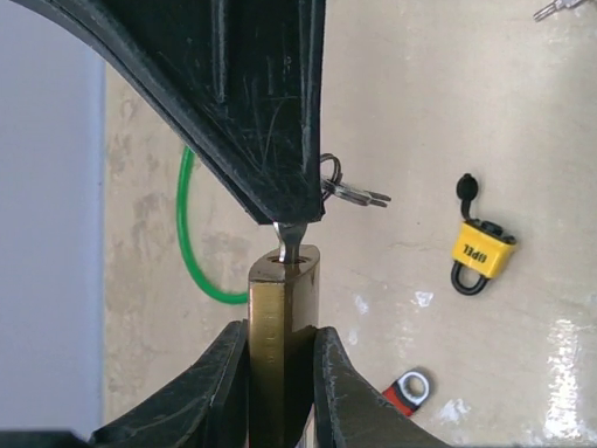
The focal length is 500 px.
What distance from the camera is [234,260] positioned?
2.050ft

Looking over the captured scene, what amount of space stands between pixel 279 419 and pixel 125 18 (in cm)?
9.8

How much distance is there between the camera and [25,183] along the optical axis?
0.727 meters

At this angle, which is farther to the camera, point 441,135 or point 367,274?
point 367,274

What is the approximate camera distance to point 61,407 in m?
0.770

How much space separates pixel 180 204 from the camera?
2.220 ft

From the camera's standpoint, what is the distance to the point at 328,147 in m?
0.549

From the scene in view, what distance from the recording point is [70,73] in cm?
78.2

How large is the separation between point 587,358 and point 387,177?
0.242 m

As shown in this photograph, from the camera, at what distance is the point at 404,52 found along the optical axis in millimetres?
501

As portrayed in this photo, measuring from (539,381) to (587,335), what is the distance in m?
0.057

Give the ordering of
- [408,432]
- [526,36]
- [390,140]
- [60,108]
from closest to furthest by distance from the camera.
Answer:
[408,432]
[526,36]
[390,140]
[60,108]

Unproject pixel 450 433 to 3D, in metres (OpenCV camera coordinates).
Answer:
(0.145, 0.199, 0.464)

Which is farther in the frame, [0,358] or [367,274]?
[0,358]

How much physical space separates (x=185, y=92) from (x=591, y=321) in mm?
402

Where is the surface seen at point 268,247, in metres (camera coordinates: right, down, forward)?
(-0.035, 0.028, 0.595)

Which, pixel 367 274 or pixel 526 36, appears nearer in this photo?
pixel 526 36

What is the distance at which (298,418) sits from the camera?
0.079 meters

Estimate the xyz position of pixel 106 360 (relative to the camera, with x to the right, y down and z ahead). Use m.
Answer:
(-0.299, 0.214, 0.778)

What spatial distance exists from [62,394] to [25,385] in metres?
0.064

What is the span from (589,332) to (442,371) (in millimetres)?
134

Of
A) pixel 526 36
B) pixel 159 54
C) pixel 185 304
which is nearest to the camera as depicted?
pixel 159 54

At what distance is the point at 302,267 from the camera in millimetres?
126
